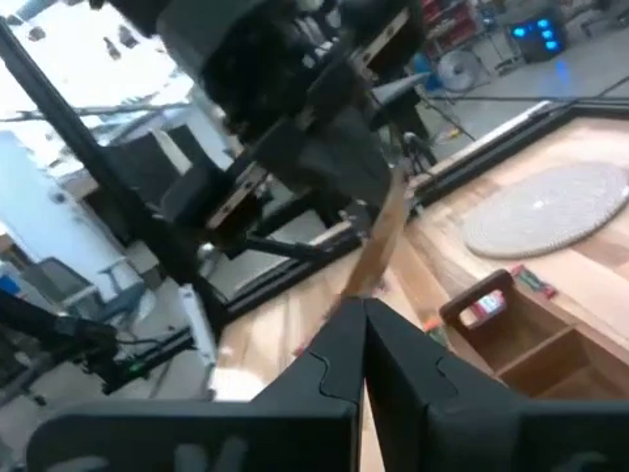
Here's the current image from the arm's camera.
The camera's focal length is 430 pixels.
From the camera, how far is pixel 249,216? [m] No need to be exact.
It's roughly 0.27 metres from the lens.
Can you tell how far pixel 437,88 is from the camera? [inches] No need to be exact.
Pixel 437,88 sits about 182 inches away.
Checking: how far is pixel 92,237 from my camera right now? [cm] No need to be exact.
Around 385 centimetres.
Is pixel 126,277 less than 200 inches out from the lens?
Yes
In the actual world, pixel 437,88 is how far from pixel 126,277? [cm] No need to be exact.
My estimate is 369 centimetres.
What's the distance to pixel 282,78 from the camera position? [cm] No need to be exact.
That's 23 centimetres.
